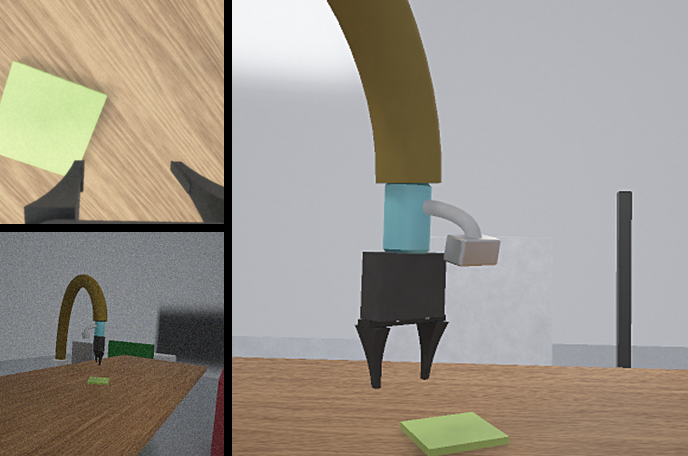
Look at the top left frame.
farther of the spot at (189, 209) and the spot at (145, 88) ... spot at (189, 209)
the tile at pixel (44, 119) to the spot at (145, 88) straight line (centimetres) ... 9
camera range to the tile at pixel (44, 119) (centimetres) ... 16
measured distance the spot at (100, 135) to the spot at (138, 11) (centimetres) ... 11
